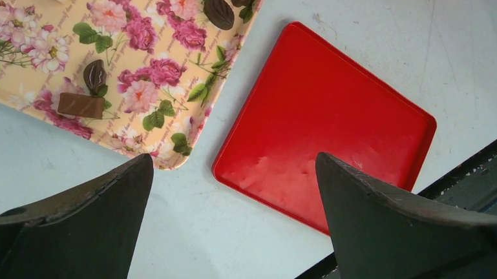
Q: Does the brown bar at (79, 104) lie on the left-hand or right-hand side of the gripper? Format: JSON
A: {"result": "left"}
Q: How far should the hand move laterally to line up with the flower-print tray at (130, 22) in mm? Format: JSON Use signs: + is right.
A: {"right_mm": -104}
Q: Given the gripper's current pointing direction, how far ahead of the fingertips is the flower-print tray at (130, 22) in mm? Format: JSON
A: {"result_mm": 173}
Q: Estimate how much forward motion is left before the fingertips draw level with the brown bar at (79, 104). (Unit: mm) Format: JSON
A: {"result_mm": 95}
